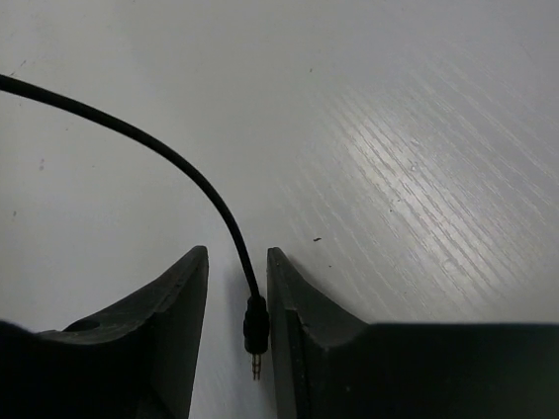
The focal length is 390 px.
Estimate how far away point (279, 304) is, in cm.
9.5
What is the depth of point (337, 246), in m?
0.139
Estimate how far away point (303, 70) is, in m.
0.166
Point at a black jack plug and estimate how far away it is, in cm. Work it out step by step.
Position in the image: (256, 330)
Opposite edges: (256, 296), (256, 378)
Apparent size = 378 − 296 = 82 px
Physical size ≈ 3.0 cm
Depth = focal length × physical size ÷ apparent size = 390 × 3.0 ÷ 82 = 14.3 cm
